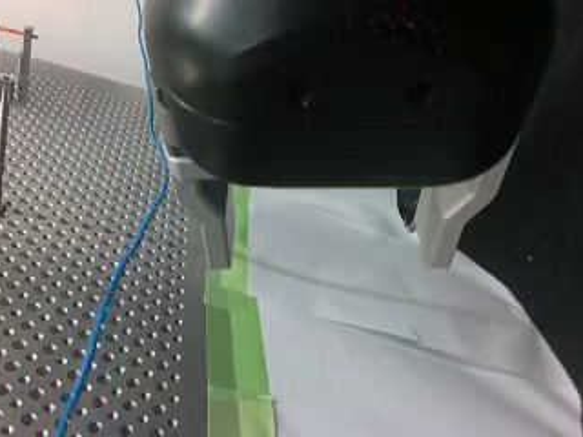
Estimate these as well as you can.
Give me the depth of the point at (86, 99). Reply in plain English. I'd estimate 30.0 in.
Please identify which of the point at (30, 170) and the point at (84, 128) is nearest the camera. Reply in plain English. The point at (30, 170) is closest.
Which one is farther, camera-wise: the point at (48, 321) or the point at (567, 354)? Reply in plain English. Farther: the point at (567, 354)
What is the depth value of the point at (337, 294)? Reply in plain English. Looks like 23.1 in.
Compute the depth of the point at (57, 334) in camera coordinates. Reply in plain English. 15.9 in, roughly.
